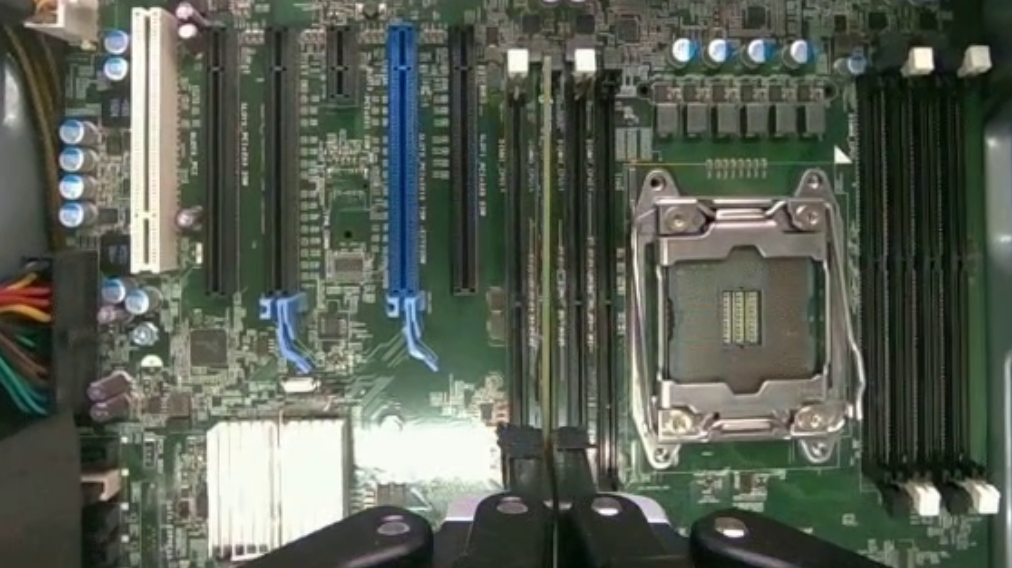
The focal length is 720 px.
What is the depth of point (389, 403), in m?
0.243
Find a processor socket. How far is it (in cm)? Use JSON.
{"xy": [742, 347], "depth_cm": 24.6}
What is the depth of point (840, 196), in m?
0.252
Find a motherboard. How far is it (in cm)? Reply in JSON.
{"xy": [436, 184], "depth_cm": 24.6}
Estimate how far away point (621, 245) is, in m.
0.247
